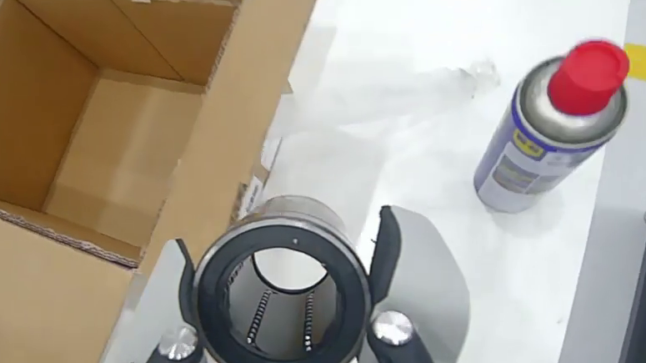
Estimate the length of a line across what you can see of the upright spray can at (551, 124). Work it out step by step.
Actual size ≈ 6.7 cm
Endpoints: (517, 84), (583, 162)
Size in the image = √((583 - 517)² + (162 - 84)²) = 102 px
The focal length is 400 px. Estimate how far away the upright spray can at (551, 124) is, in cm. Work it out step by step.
Depth = focal length × actual size / size in the image = 400 × 6.7 / 102 = 26.3 cm
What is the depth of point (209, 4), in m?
0.329
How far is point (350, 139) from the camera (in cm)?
43.9
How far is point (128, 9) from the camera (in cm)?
37.9
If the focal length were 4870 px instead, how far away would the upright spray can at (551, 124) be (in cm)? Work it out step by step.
Depth = focal length × actual size / size in the image = 4870 × 6.7 / 102 = 319.9 cm
